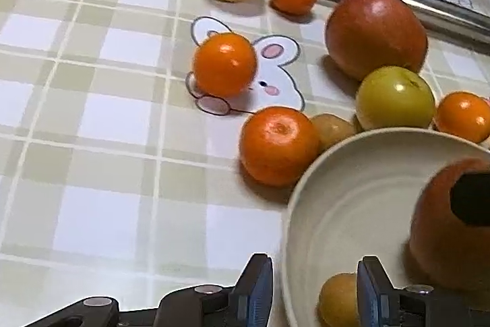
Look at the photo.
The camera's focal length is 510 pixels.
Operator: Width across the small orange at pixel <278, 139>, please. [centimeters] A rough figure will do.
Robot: 4 centimeters or so.
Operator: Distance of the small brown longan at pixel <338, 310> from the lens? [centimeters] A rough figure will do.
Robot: Looks like 19 centimeters.
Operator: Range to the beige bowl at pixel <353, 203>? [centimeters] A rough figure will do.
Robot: That's 25 centimeters.
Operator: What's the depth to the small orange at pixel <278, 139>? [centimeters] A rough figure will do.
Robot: Around 23 centimeters.
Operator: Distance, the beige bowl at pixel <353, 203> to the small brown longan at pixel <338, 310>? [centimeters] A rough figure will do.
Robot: 7 centimeters or so.
